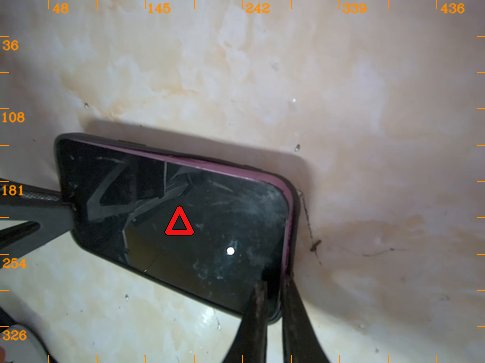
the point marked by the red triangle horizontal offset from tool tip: 4.6 centimeters to the left.
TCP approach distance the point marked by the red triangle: 2.1 centimeters.
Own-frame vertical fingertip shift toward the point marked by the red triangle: Up.
